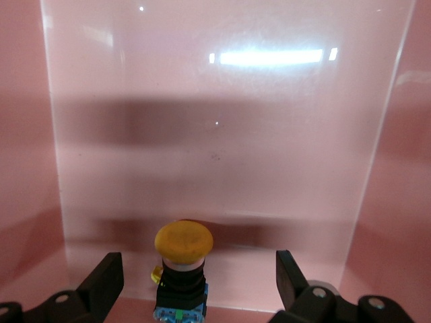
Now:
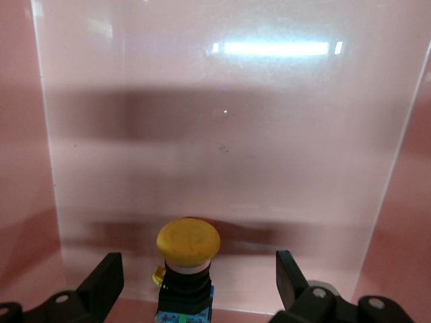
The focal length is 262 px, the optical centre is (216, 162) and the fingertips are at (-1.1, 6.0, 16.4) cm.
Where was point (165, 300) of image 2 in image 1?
[162, 296]
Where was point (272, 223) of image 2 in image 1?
[261, 222]
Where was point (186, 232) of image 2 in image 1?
[182, 233]
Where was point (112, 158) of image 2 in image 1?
[114, 163]
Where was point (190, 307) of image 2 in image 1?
[185, 302]
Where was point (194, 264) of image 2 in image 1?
[189, 262]
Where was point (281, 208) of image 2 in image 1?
[269, 209]
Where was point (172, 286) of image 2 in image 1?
[169, 284]
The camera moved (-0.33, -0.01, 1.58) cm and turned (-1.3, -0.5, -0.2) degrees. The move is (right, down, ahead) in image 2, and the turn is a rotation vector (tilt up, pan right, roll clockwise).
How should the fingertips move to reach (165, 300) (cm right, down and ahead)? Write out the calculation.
Match in image 1: (162, 296)
Lens distortion: small
Without the rotation = (162, 296) rotated by (1.3, 0.5, 0.2) degrees = (165, 288)
Shift in y = 288 - 300 = -12 px
Pixels from centre = 288 - 162 = 126 px
Depth = (focal length * move down - pixels from centre * move ahead) / shift = (262 * (-0.01) - 126 * 1.58) / (-12) = (-2.62 - 199.08) / (-12) = -201.7 / (-12) = 16.8 cm
Right of the camera: about -3.4 cm
Down from the camera: about 9.0 cm
Offset = (right, down, depth) - fingertips = (-3.4, 9.0, 16.8) - (-1.1, 6.0, 16.4) = (-2.3, 3.0, 0.4) cm
Is that point where the fingertips would close? no
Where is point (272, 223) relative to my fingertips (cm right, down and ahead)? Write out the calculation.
Match in image 1: (261, 222)
Lens distortion: small
Without the rotation = (261, 222) rotated by (1.3, 0.5, 0.2) degrees = (263, 216)
Shift in x = 263 - 272 = -9 px, too small to triangulate
Depth by eye: about 17.7 cm
Right of the camera = (x - centre x) * depth / focal length = (272 - 216) * 17.7 / 262 = 3.8 cm
Down from the camera = (y - centre y) * depth / focal length = (223 - 162) * 17.7 / 262 = 4.1 cm
Offset = (right, down, depth) - fingertips = (3.8, 4.1, 17.7) - (-1.1, 6.0, 16.4) = (4.9, -1.9, 1.3) cm
Is that point where the fingertips would close? maybe
